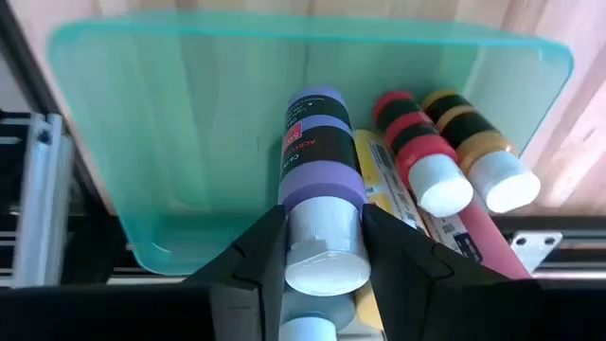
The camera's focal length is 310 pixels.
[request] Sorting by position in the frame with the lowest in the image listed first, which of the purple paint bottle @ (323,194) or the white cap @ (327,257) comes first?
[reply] the white cap
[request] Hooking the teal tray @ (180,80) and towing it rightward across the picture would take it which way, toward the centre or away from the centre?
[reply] toward the centre
